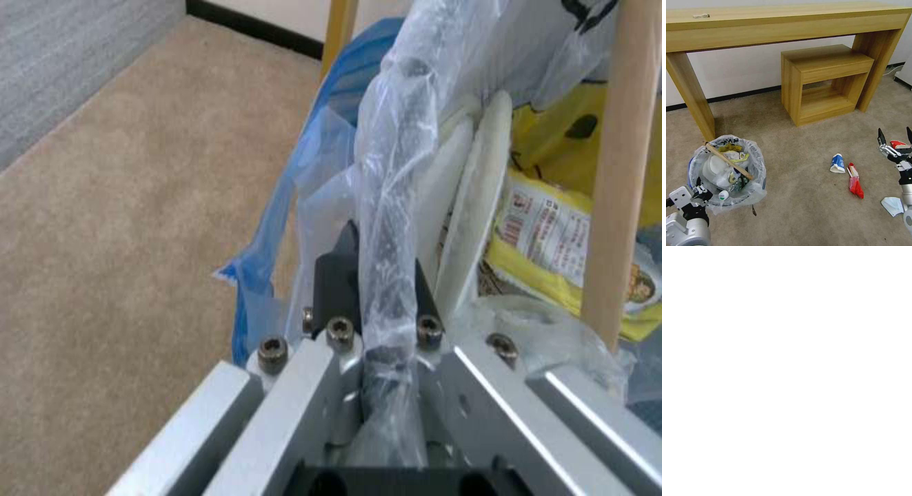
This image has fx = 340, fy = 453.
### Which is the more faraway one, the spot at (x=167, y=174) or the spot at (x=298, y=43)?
The spot at (x=298, y=43) is further away.

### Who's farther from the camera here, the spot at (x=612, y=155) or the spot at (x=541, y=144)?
That's the spot at (x=541, y=144).

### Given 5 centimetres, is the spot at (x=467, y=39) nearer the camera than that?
no

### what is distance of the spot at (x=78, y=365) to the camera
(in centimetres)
The depth is 45.2 centimetres.

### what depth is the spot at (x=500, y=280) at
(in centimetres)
It's roughly 19.1 centimetres from the lens.

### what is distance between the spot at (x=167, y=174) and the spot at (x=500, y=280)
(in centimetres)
Straight line: 67.2 centimetres.

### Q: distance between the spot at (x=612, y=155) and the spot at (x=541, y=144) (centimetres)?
Best guess: 6.5 centimetres.

